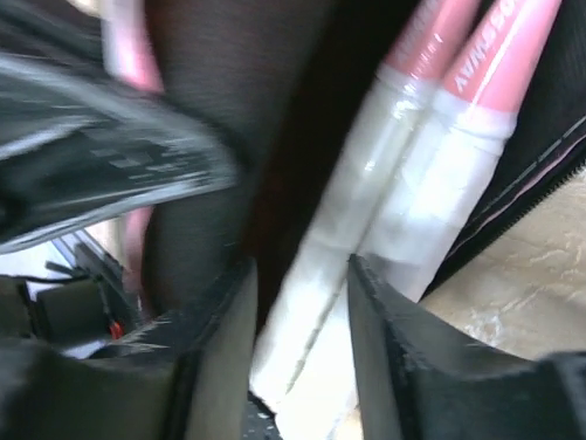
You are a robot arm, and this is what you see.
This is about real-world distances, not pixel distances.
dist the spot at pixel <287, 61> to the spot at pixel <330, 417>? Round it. 0.14 m
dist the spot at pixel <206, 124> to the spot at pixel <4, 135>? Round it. 0.05 m
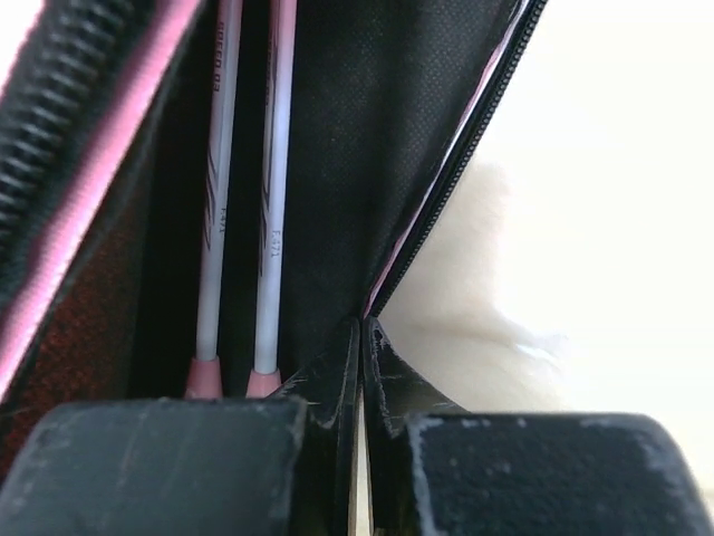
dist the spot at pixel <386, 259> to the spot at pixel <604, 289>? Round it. 0.07 m
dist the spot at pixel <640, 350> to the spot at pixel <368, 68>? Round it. 0.13 m
